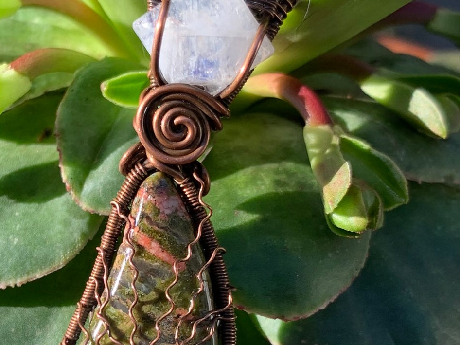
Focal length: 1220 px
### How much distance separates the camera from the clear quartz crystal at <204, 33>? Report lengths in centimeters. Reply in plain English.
Along the camera's viewing axis, the clear quartz crystal at <204, 33> is 14.6 centimeters out.

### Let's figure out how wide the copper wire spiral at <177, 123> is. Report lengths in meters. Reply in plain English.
Side to side, the width of the copper wire spiral at <177, 123> is about 0.011 meters.

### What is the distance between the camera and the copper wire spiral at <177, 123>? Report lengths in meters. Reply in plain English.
From the viewpoint of this photo, the copper wire spiral at <177, 123> is 0.148 meters away.

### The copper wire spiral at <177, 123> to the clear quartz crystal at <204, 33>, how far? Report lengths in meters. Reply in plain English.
A string stretched from the copper wire spiral at <177, 123> to the clear quartz crystal at <204, 33> would measure 0.011 meters.

